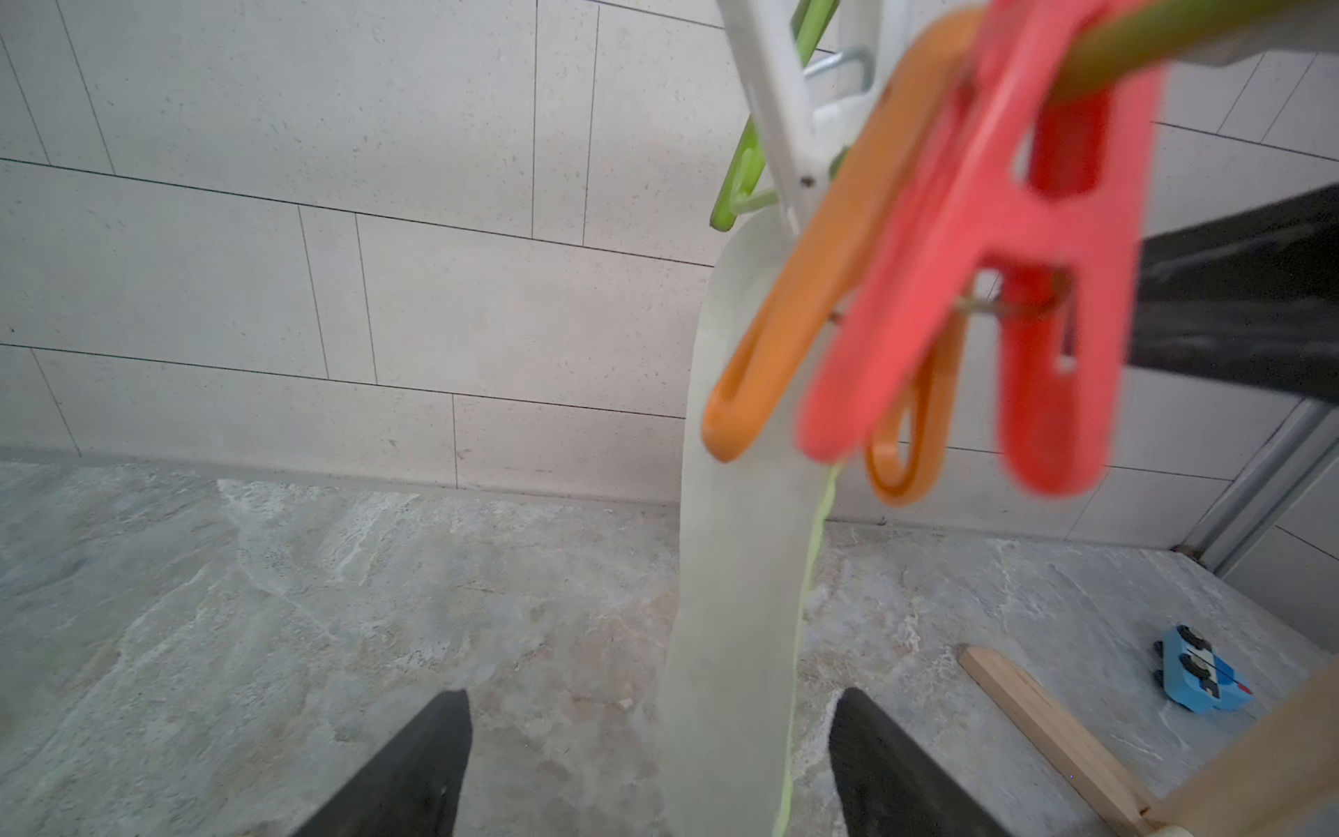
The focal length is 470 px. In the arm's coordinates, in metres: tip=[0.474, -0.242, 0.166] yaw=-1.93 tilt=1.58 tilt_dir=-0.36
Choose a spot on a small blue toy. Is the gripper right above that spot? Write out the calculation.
Small blue toy: pixel (1197, 678)
Going straight down, the gripper lands: below the picture
Offset right in the picture ≈ 0.399 m
Offset up in the picture ≈ 0.155 m
Picture right, in the arm's axes = (cos(yaw), sin(yaw)) = (cos(-1.93), sin(-1.93)) = (-0.352, -0.936)
Picture up, in the arm's axes = (-sin(yaw), cos(yaw)) = (0.936, -0.352)
Move = offset right × picture right + offset up × picture up = 0.399 × (-0.352, -0.936) + 0.155 × (0.936, -0.352) = (0.005, -0.428) m
Goal = tip + move = (0.474, -0.242) + (0.005, -0.428) = (0.479, -0.670) m
Distance to move = √(0.005² + (-0.428)²) = 0.428 m
Lined up (within 0.02 m)? 0.428 ≥ 0.02, so no
